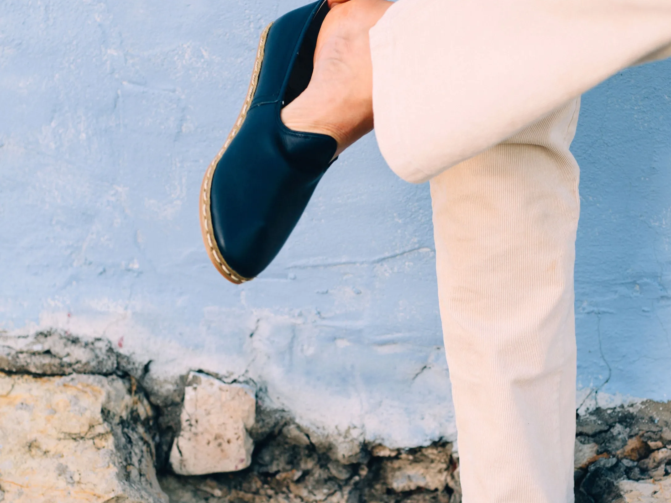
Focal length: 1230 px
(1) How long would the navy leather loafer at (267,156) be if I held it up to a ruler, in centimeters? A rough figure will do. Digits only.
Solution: 23
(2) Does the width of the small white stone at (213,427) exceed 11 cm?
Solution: No
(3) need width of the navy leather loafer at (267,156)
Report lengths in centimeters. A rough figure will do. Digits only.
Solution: 8
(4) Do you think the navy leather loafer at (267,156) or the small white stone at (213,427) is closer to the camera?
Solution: navy leather loafer
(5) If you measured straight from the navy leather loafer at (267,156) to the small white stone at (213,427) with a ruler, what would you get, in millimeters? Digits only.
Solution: 414
